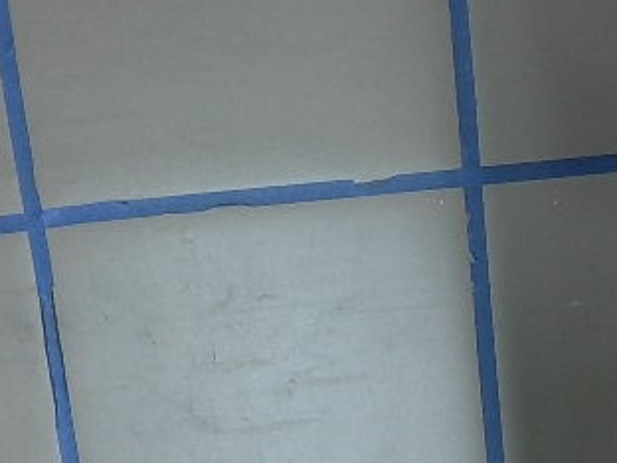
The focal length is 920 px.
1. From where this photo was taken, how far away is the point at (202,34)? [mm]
500 mm
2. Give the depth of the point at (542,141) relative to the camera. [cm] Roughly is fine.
48 cm
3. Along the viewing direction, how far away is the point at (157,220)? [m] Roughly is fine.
0.51 m
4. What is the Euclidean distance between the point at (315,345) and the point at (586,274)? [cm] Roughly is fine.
15 cm
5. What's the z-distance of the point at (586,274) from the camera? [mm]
479 mm
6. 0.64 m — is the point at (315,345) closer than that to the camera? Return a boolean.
true
